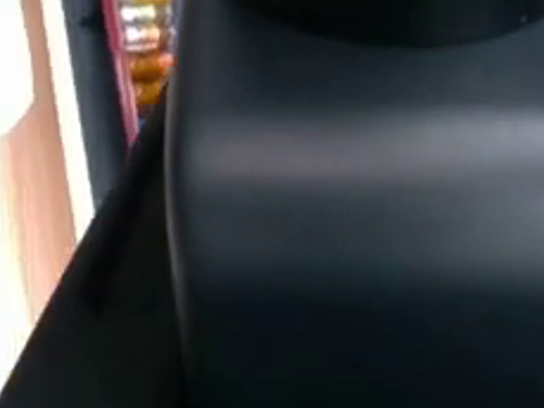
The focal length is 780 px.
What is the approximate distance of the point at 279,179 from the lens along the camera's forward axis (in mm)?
60

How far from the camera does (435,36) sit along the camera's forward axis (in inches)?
2.43

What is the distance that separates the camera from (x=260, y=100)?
0.202ft

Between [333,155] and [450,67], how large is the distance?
1.2 cm

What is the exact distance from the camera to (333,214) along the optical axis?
6.0 cm

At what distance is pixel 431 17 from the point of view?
6.1 centimetres

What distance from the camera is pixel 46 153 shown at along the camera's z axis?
32.94 inches

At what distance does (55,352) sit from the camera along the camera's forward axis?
0.079 m

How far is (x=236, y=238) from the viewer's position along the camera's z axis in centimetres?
6.2

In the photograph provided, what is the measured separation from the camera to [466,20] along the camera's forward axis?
0.061m

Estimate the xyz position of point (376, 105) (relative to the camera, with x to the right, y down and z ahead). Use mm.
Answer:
(8, -8, 60)

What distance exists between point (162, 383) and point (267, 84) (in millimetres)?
31

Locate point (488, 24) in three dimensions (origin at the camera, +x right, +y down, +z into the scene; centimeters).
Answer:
(1.8, -1.5, 6.2)

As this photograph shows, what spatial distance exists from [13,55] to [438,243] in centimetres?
65.4

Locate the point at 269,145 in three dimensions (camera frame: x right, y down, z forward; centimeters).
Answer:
(0.0, -0.5, 6.0)
